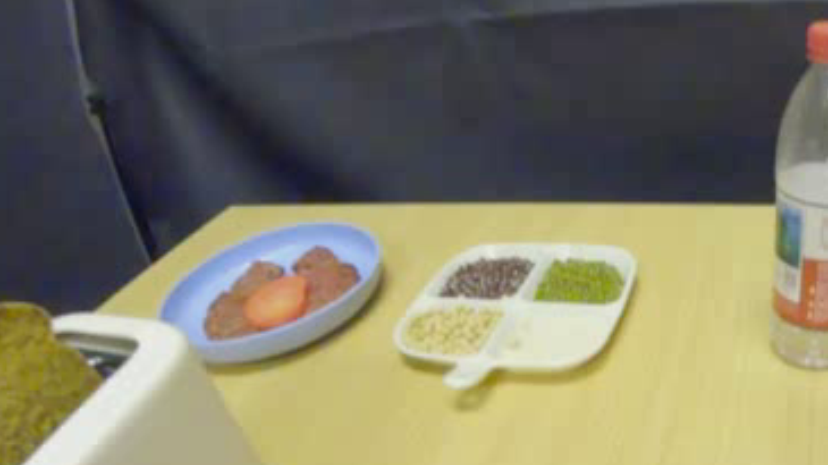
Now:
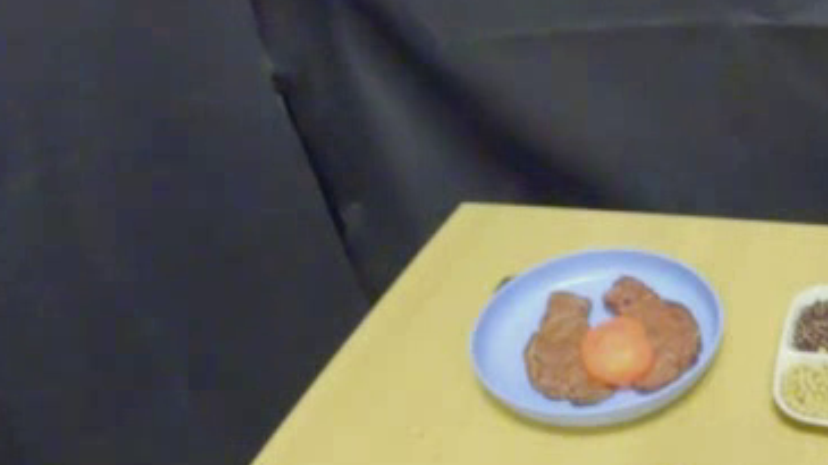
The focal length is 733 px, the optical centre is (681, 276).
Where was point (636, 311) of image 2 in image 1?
[310, 272]
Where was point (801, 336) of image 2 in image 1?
[448, 286]
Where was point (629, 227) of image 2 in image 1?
[352, 211]
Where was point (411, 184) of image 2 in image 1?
[200, 191]
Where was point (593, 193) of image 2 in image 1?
[345, 190]
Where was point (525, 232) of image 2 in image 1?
[262, 220]
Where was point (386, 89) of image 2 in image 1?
[178, 104]
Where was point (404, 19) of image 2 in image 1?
[189, 38]
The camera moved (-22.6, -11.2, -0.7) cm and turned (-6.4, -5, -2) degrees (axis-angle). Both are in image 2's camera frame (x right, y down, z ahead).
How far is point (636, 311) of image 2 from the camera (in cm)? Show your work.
Same point in image 1: (310, 272)
Lens distortion: too large to triangulate
Estimated depth: about 59.0 cm
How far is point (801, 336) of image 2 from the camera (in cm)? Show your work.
Same point in image 1: (448, 286)
Lens distortion: too large to triangulate
Estimated depth: about 56.2 cm
